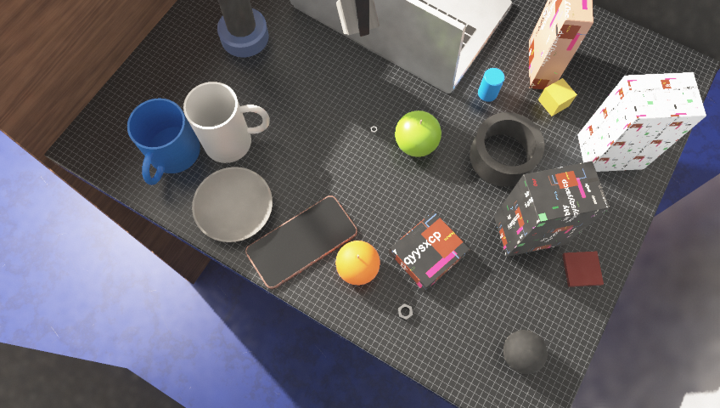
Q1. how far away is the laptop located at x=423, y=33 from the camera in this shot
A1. 79.8 centimetres.

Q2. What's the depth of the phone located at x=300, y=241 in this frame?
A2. 83.1 centimetres.

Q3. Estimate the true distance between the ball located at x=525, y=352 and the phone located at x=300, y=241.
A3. 34.0 centimetres.

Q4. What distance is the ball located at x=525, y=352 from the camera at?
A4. 73.4 centimetres.

